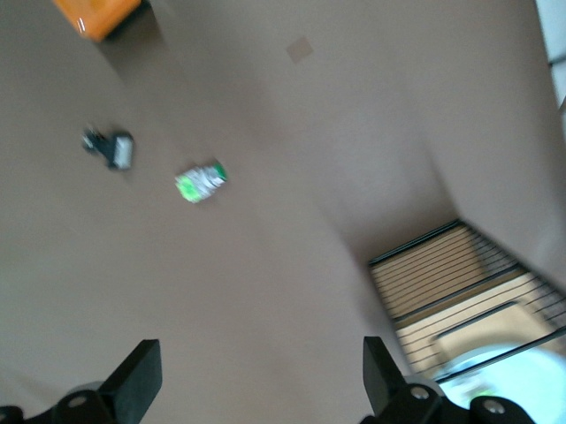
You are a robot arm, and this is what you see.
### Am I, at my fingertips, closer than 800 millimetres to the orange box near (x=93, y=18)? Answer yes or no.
yes

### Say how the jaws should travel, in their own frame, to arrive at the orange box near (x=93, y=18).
left by 208 millimetres / up by 266 millimetres / forward by 244 millimetres

